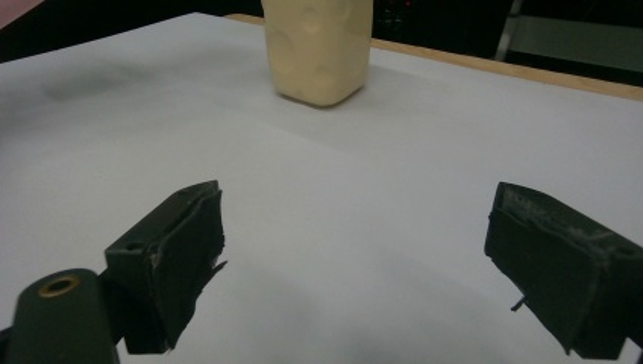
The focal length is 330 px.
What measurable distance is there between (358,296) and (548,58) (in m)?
1.734

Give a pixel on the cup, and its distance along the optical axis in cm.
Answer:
[319,47], 27.7 cm

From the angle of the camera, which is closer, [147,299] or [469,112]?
[147,299]

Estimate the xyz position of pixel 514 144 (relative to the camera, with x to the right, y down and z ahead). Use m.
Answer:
(0.158, -0.030, 0.268)

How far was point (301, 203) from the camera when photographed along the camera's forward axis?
0.222m

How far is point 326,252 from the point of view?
0.191 metres

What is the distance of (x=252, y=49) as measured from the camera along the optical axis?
46.2 centimetres

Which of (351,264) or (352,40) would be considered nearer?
(351,264)

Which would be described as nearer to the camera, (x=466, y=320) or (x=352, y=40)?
(x=466, y=320)

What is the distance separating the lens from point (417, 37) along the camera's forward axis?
1.846 metres

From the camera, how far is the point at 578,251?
6.4 cm

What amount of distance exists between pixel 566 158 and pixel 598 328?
0.237 metres

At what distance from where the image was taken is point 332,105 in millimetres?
327

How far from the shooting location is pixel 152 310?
0.063 meters

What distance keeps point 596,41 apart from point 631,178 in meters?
1.510

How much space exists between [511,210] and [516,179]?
0.178 metres

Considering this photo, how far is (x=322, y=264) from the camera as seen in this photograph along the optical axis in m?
0.185

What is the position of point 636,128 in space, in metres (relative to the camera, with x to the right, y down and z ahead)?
(0.271, -0.046, 0.282)
